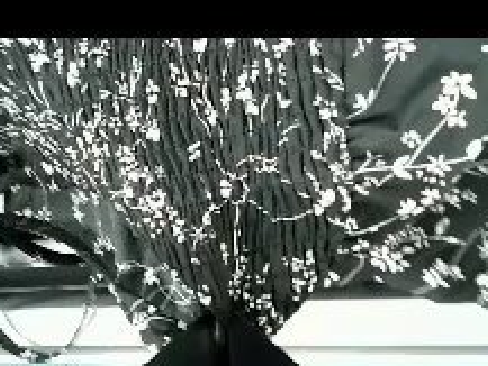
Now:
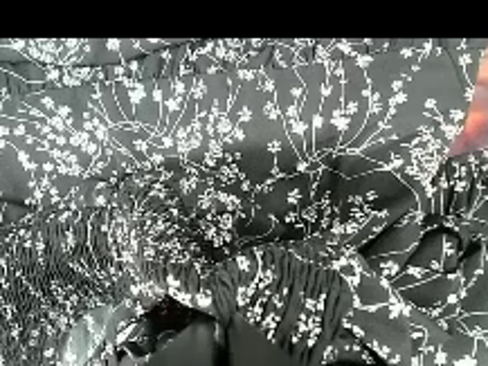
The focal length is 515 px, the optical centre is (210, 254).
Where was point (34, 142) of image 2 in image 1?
out of view
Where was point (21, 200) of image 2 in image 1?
out of view
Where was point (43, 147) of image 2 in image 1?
out of view
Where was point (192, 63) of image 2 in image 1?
out of view
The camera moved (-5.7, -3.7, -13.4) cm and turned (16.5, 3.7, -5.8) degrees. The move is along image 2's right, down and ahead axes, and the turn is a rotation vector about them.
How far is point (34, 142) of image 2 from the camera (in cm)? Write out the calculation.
Same point in image 1: out of view, so can't triangulate
Depth: about 33.6 cm
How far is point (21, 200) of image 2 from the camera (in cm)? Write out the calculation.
Same point in image 1: out of view, so can't triangulate
Depth: about 34.6 cm
